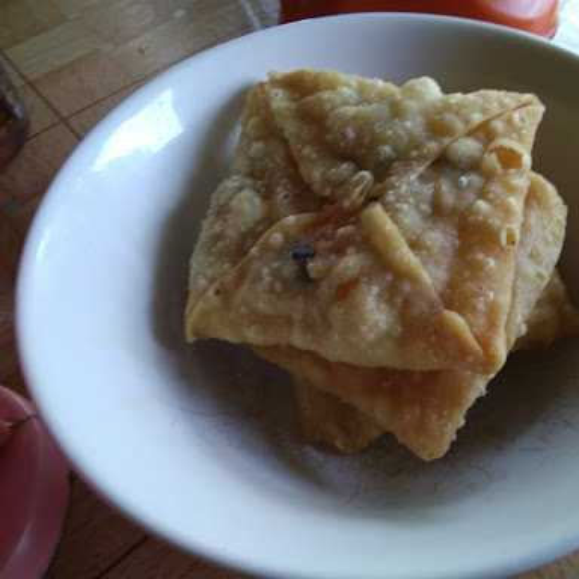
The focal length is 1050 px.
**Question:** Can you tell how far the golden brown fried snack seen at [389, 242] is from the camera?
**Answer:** 27 centimeters

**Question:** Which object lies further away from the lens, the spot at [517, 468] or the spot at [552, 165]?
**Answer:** The spot at [552, 165]

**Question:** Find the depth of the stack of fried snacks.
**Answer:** 27 centimeters

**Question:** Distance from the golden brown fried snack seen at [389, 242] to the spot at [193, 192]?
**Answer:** 8 centimeters

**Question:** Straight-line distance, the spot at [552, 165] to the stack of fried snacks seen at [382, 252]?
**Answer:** 8 centimeters

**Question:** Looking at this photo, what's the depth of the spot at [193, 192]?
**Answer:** 32 centimeters

